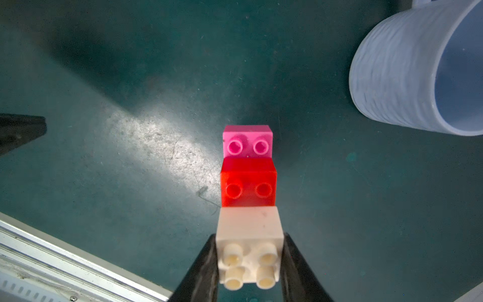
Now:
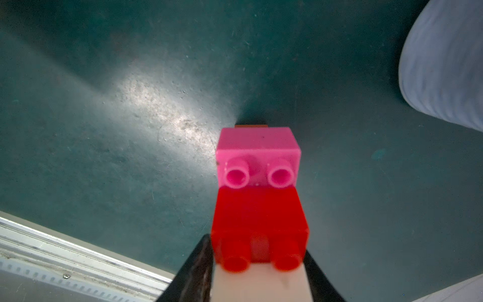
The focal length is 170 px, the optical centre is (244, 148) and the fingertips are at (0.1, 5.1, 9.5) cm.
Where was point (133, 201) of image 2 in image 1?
[148, 211]
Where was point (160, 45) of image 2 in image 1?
[180, 82]
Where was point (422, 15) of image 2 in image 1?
[357, 53]
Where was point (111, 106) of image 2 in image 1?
[140, 127]
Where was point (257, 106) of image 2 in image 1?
[250, 122]
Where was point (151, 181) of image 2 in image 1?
[165, 189]
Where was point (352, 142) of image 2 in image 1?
[328, 147]
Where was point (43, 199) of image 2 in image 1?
[70, 212]
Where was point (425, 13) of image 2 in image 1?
[358, 52]
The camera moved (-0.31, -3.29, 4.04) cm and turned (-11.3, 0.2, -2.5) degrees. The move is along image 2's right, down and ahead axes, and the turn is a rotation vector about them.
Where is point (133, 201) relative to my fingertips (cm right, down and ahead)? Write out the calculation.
In image 1: (148, 211)
Lens distortion: small
Without the rotation = (148, 211) rotated by (11.3, -0.2, 2.5) degrees = (150, 171)
Disparity in y = 171 - 201 = -30 px
Pixels from centre = 171 - 148 = 23 px
Depth = (focal length * move down - pixels from centre * move ahead) / disparity = (170 * (-3.29) - 23 * 4.04) / (-30) = (-559.3 - 92.92) / (-30) = -652.22 / (-30) = 21.7 cm
Right of the camera: about -14.2 cm
Down from the camera: about 6.3 cm
Offset = (right, down, depth) - fingertips = (-14.2, 6.3, 21.7) - (0.1, 5.1, 9.5) = (-14.3, 1.2, 12.2) cm
Would closing now pinch that exact spot? no
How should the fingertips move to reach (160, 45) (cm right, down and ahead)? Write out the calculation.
In image 1: (180, 82)
Lens distortion: small
Without the rotation = (180, 82) rotated by (11.3, -0.2, 2.5) degrees = (176, 36)
Disparity in x = 176 - 160 = 16 px
Pixels from centre = 176 - 244 = -68 px
Depth = (focal length * move right - pixels from centre * move ahead) / disparity = (170 * (-0.31) - (-68) * 4.04) / 16 = (-52.7 - (-274.72)) / 16 = 222.02 / 16 = 13.9 cm
Right of the camera: about -6.9 cm
Down from the camera: about -7.9 cm
Offset = (right, down, depth) - fingertips = (-6.9, -7.9, 13.9) - (0.1, 5.1, 9.5) = (-7.0, -13.0, 4.4) cm
Would closing now pinch that exact spot? no
